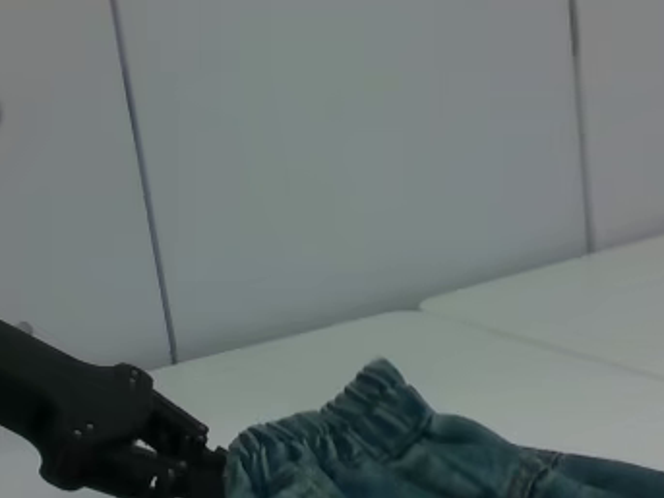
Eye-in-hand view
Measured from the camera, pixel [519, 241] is 95.8 cm away.
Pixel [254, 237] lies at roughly 85.7 cm from the camera.
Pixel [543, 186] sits 95.6 cm from the camera.
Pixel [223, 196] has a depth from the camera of 84.0 cm.
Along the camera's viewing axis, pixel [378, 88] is 87.5 cm out.
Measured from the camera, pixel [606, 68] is 95.6 cm away.
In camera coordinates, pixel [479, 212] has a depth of 93.5 cm.
